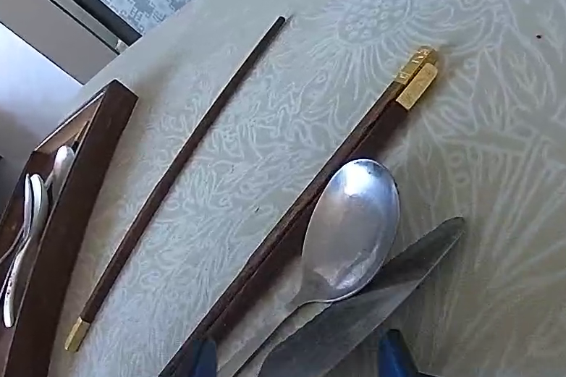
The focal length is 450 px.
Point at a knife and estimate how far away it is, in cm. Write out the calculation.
Pixel: (299, 359)
Edges: (329, 307), (359, 344)
Apparent size = √((359 - 329)² + (344 - 307)²) = 48 px
True size ≈ 1.5 cm
Depth = focal length × true size / apparent size = 450 × 1.5 / 48 = 14.1 cm
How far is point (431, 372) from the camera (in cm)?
11.8
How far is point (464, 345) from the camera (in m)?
0.116
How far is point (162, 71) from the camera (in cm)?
36.1
